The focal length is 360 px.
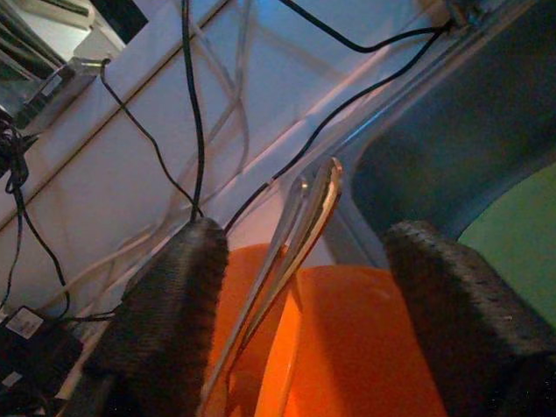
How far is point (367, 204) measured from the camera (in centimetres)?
31.6

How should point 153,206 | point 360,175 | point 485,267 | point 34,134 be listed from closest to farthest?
point 485,267 < point 360,175 < point 34,134 < point 153,206

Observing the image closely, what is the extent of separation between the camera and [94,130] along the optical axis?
431 mm

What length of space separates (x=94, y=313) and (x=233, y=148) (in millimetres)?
328

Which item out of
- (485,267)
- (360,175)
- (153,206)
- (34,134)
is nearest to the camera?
(485,267)

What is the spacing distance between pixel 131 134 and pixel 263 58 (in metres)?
0.185

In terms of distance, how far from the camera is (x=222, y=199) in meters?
0.483

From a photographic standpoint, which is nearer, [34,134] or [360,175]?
[360,175]

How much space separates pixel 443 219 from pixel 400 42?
21.7cm

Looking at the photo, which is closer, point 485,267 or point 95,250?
point 485,267

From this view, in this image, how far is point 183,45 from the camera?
0.387 meters

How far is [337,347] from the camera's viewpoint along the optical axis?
0.567ft

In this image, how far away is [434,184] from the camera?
1.233ft

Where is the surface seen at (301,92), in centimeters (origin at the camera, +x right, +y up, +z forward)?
(2.9, 14.5, 44.4)

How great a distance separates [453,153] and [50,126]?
0.457 m

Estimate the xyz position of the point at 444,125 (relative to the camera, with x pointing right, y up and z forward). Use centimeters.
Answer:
(17.2, 8.6, 36.6)

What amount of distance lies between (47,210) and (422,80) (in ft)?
1.597

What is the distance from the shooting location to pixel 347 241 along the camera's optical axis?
0.862 ft

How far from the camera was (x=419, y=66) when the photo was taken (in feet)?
1.328

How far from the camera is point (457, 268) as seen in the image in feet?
0.239

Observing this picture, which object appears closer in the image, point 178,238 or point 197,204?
point 178,238

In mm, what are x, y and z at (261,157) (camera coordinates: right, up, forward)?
(-23, 67, 470)

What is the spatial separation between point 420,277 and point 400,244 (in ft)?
0.040
